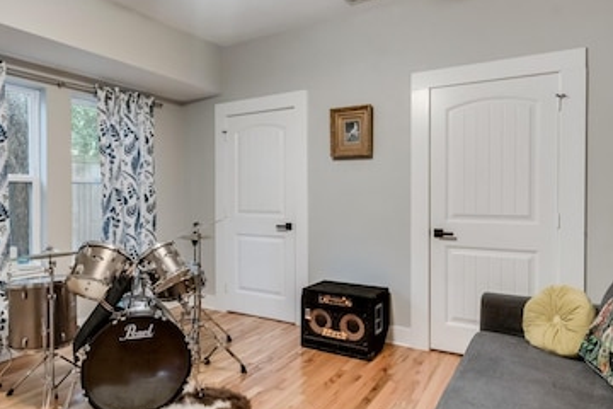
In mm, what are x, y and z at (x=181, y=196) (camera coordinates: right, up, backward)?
(-1308, 81, -4366)

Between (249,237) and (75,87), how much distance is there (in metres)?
1.97

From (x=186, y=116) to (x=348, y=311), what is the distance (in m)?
2.57

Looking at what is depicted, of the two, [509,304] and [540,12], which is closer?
[509,304]

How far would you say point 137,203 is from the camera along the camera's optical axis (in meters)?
3.71

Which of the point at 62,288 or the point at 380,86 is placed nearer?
the point at 62,288

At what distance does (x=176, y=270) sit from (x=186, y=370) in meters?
0.55

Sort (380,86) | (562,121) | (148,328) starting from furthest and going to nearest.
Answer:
(380,86) > (562,121) > (148,328)

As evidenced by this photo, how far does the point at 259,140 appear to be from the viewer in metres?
3.97

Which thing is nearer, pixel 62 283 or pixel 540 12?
pixel 62 283

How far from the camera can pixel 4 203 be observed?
273 centimetres

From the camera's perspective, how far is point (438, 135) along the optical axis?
324 centimetres

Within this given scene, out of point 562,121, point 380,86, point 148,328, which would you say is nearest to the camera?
point 148,328

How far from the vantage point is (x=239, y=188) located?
13.5 ft

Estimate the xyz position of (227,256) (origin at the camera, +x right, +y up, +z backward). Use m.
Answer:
(-0.80, -0.51, -4.23)

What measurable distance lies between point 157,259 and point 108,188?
1368 mm

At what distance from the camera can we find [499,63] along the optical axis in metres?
3.03

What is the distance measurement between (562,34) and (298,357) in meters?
2.71

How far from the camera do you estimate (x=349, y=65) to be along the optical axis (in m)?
3.54

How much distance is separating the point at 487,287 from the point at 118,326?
2385 mm

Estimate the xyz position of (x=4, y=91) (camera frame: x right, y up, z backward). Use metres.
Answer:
(-2.06, 0.77, -2.74)

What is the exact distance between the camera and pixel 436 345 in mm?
3300

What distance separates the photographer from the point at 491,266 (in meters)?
3.12
